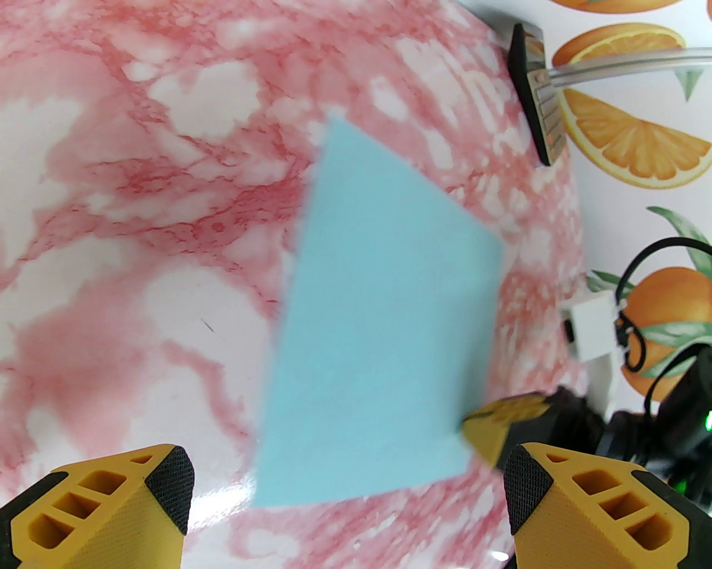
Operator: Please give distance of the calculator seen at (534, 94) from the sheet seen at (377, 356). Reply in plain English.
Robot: The calculator seen at (534, 94) and the sheet seen at (377, 356) are 362 millimeters apart.
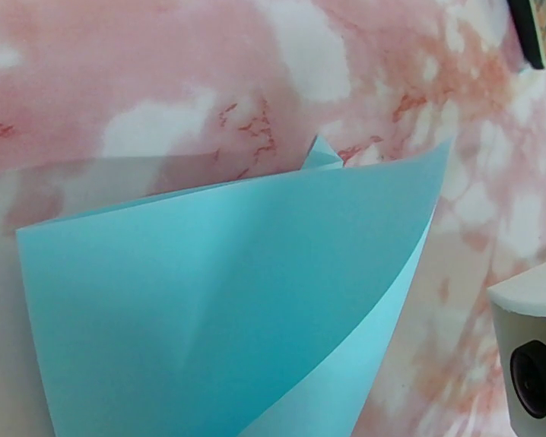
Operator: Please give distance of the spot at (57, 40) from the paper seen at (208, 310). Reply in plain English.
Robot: The spot at (57, 40) and the paper seen at (208, 310) are 54 millimeters apart.
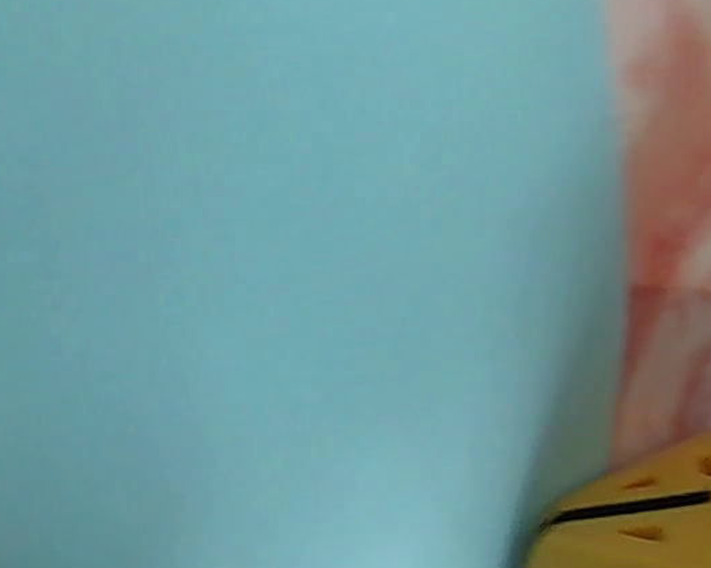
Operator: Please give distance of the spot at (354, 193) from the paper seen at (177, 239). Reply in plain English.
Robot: The spot at (354, 193) and the paper seen at (177, 239) are 19 millimeters apart.
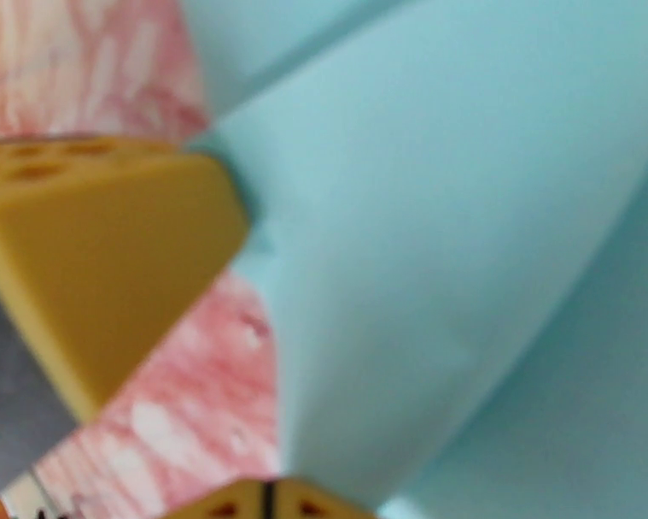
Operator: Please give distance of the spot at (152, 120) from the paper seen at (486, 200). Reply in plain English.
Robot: The spot at (152, 120) and the paper seen at (486, 200) are 82 millimeters apart.
